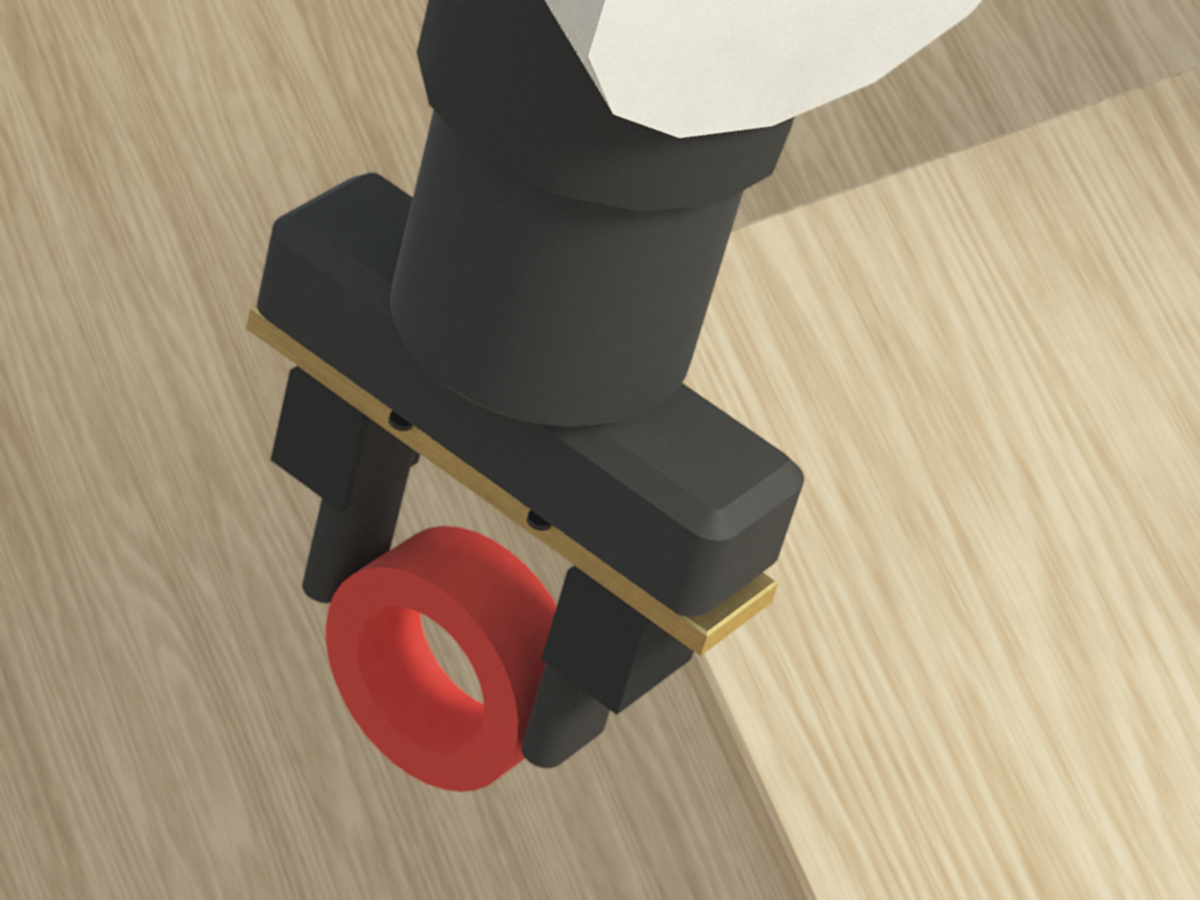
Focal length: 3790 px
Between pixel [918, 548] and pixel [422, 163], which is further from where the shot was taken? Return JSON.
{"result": "pixel [918, 548]"}

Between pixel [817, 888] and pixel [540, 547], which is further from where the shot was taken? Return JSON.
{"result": "pixel [540, 547]"}

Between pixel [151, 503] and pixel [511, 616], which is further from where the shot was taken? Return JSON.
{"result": "pixel [151, 503]"}

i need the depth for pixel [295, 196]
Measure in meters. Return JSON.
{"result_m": 2.066}

